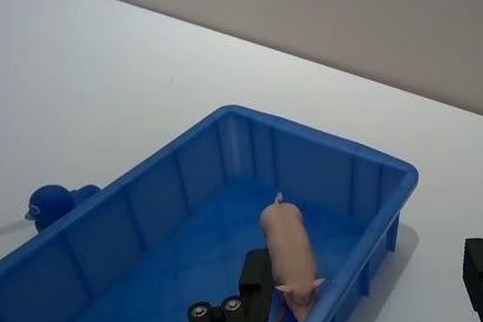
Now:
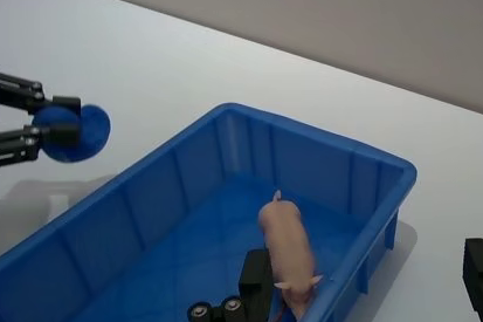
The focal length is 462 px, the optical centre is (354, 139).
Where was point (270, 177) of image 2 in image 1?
[272, 179]
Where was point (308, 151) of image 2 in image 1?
[309, 153]
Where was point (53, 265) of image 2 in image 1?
[55, 267]
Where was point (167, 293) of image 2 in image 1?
[169, 295]
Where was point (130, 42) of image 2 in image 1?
[131, 44]
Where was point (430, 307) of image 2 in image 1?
[432, 309]
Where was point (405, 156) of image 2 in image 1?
[406, 158]
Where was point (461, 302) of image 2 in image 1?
[461, 303]
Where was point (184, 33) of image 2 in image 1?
[184, 35]
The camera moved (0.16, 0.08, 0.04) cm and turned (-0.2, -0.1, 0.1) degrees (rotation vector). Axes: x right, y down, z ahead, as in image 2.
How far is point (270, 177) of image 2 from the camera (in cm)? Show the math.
Match in image 1: (272, 179)
Lens distortion: small
With the camera's turn undone = (272, 179) rotated by (0.2, 0.1, -0.1) degrees = (273, 178)
Disparity in x = 273 - 270 = 3 px, too small to triangulate
Depth: about 40.1 cm
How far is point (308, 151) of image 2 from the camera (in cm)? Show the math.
Match in image 1: (309, 153)
Lens distortion: small
With the camera's turn undone = (309, 153) rotated by (0.2, 0.1, -0.1) degrees = (310, 151)
Disparity in x = 310 - 308 = 2 px, too small to triangulate
Depth: about 36.5 cm
